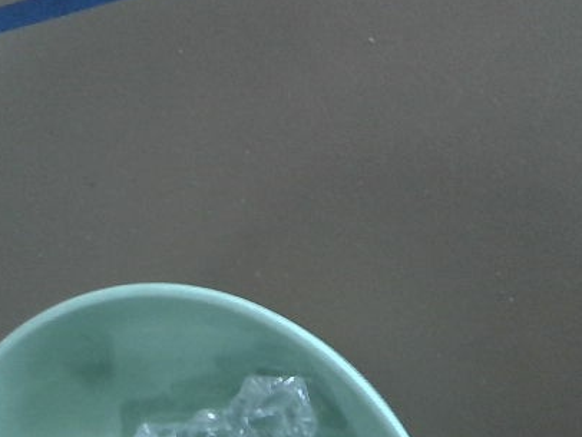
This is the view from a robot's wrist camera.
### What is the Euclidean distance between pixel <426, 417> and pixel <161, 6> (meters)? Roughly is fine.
0.16 m

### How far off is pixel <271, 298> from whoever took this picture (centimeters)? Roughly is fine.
Maybe 21 cm.

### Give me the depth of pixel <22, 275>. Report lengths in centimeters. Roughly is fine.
Estimated at 23 cm.

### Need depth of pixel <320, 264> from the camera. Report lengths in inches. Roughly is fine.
Roughly 8 in from the viewpoint.

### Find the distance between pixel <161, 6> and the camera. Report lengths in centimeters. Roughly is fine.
22 cm, roughly.

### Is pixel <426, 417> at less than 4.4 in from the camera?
No.

